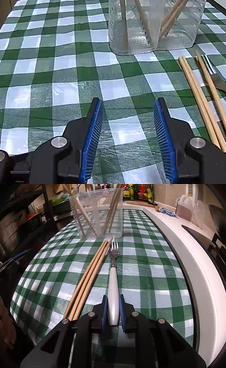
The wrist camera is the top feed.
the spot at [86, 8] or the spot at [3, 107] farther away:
the spot at [86, 8]
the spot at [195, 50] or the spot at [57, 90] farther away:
the spot at [195, 50]
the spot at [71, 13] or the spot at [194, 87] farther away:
the spot at [71, 13]
